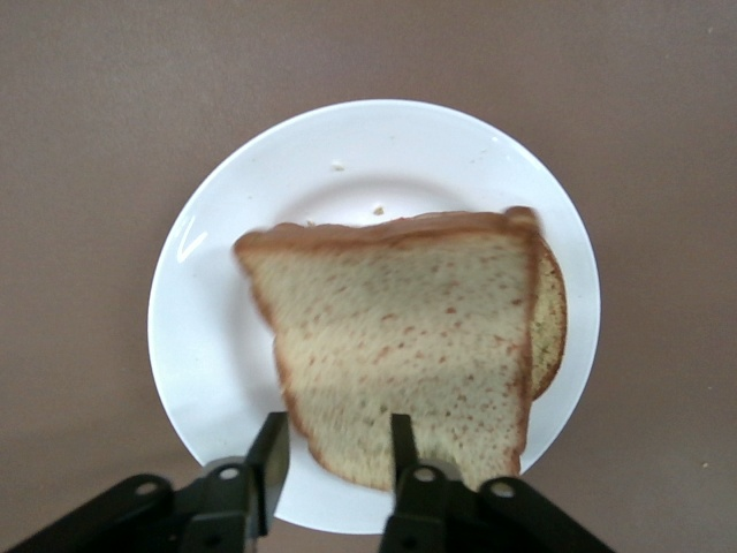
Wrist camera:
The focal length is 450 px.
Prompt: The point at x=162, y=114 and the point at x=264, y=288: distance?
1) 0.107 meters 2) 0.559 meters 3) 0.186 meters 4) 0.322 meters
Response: 1

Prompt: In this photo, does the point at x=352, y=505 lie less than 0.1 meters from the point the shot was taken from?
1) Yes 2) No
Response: 2

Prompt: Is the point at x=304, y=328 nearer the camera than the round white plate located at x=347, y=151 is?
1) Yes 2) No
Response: 1

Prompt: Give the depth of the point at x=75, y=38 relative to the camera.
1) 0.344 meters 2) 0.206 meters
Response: 2

